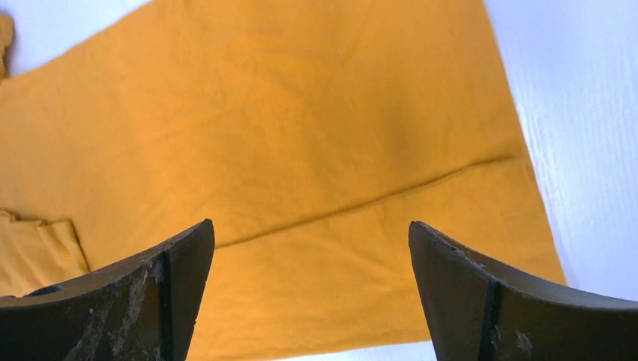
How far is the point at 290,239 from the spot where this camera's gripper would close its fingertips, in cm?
11.9

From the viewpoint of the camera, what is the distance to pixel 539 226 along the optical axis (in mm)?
210

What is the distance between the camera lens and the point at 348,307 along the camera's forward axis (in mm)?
262

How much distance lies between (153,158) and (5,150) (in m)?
0.189

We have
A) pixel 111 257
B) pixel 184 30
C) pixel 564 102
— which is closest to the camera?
pixel 564 102

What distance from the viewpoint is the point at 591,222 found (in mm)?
205

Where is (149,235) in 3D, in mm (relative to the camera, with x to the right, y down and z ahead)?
(-161, 50, 306)

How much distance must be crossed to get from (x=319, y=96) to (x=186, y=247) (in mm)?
156

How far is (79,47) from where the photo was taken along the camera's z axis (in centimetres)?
28.8

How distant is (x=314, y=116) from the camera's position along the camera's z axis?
0.790ft

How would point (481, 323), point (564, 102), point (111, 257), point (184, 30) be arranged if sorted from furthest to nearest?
point (111, 257), point (184, 30), point (564, 102), point (481, 323)

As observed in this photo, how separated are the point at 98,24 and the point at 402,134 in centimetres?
27.4

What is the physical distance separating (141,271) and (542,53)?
0.774 feet

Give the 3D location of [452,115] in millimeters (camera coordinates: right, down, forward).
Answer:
(88, -45, 215)

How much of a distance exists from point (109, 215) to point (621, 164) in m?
0.409

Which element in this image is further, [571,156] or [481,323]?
[571,156]

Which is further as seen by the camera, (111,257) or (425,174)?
(111,257)

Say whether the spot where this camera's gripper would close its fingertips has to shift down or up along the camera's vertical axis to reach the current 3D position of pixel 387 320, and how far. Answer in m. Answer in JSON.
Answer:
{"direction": "down", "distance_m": 0.087}

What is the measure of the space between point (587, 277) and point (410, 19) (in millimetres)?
206

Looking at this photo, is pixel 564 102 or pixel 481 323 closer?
pixel 481 323

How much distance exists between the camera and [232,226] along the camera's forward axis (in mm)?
279

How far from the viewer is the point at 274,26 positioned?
23.6 cm

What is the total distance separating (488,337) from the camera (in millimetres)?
81

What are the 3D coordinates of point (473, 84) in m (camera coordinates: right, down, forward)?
(0.099, -0.063, 0.208)

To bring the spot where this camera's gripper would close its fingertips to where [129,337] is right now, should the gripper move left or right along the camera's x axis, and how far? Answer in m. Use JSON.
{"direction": "left", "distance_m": 0.044}

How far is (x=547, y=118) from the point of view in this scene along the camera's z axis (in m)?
0.201

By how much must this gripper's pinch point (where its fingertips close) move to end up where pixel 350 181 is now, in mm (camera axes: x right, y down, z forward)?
(27, -21, 94)
